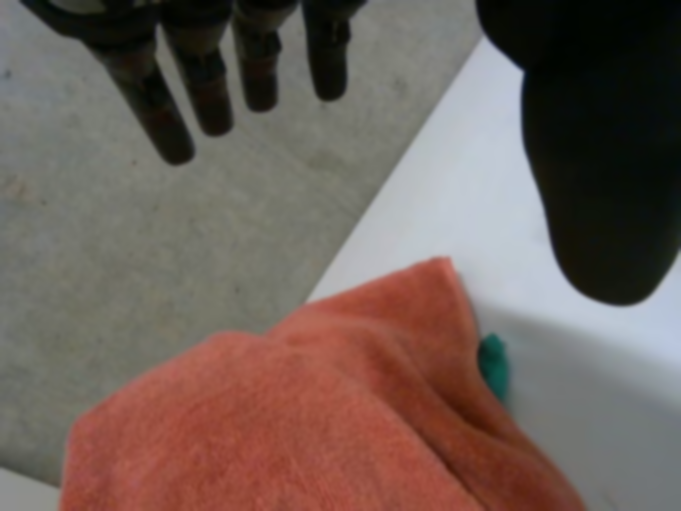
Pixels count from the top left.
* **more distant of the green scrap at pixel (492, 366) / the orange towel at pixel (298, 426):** green scrap
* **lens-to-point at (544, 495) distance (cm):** 18.9
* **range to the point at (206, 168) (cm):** 60.1
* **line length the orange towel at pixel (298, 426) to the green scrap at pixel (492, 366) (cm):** 13.3
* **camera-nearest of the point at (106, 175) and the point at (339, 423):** point at (339, 423)
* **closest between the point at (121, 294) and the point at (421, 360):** point at (421, 360)
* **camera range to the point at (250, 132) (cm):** 61.5
